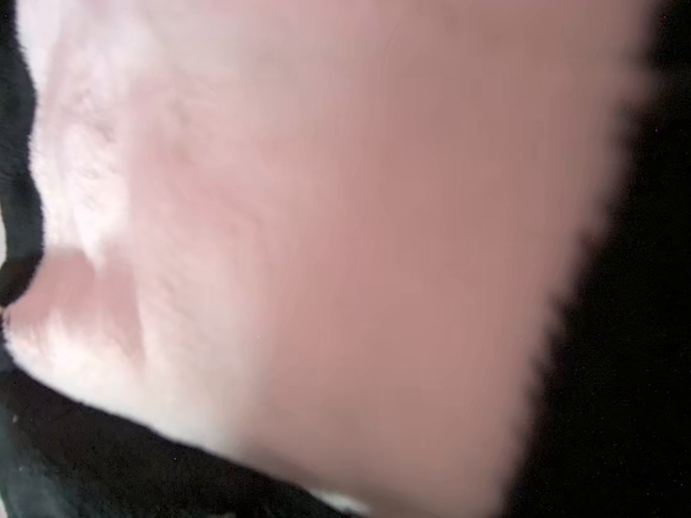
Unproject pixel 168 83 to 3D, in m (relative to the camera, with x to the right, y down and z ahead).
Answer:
(-0.035, -0.032, 0.084)

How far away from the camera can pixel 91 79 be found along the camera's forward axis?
95 mm

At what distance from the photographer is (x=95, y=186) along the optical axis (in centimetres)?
9.8

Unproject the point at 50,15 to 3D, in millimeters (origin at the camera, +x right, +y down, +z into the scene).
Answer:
(-72, -55, 103)

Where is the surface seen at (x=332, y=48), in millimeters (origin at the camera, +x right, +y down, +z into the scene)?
(-3, -33, 76)

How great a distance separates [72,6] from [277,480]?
0.357 ft

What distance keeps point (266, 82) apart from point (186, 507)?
0.09 m

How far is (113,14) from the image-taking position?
8.8 centimetres

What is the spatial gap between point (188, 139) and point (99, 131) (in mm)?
28

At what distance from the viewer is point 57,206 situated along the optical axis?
0.376 feet

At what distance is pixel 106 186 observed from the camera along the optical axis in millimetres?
97

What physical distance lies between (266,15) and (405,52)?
2.5 centimetres

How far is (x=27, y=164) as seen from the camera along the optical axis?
4.86 inches

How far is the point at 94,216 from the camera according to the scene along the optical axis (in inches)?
4.00

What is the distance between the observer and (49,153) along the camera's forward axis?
0.11 m

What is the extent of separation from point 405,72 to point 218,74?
1.34 inches

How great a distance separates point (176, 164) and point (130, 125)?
15 mm

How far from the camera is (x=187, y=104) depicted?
83 mm
